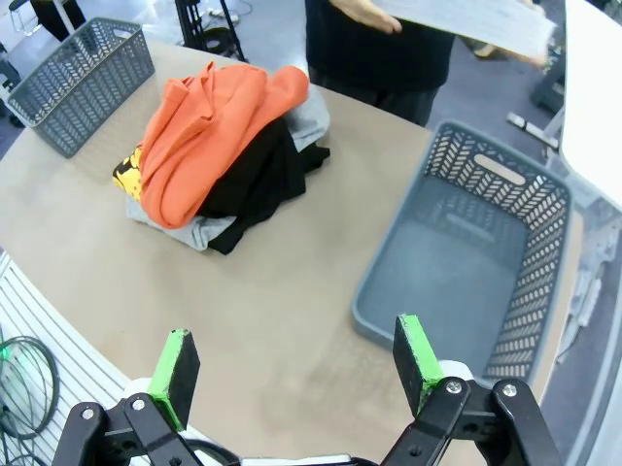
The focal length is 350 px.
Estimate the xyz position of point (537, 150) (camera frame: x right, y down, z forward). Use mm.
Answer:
(1265, -501, 1645)

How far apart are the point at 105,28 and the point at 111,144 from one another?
0.333 metres

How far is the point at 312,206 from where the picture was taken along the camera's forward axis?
1.749 ft

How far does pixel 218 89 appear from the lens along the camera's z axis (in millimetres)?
439

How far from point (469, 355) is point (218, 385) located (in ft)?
1.132

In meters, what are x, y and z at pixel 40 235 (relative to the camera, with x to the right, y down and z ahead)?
(-0.508, -0.010, 0.528)

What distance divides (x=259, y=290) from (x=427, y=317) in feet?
0.767

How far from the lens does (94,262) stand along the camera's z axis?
0.505 m

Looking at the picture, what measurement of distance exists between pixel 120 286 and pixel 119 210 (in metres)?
0.137

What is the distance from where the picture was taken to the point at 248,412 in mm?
422

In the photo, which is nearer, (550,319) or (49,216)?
(550,319)

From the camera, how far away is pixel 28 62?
2168 mm

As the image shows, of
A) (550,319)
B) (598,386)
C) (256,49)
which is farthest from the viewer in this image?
(256,49)

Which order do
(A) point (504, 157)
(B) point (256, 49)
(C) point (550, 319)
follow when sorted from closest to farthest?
(C) point (550, 319) < (A) point (504, 157) < (B) point (256, 49)

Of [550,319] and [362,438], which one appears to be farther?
[362,438]

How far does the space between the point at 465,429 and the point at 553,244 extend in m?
0.425

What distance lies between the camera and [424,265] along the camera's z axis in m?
0.489

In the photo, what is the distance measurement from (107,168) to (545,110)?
2.317 metres

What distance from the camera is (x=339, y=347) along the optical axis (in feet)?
1.487

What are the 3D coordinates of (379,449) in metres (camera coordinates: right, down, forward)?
(0.089, 0.271, 0.398)

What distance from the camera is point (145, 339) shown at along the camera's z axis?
0.459 metres

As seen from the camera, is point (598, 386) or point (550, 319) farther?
point (598, 386)

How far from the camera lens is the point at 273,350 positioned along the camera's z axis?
0.453m
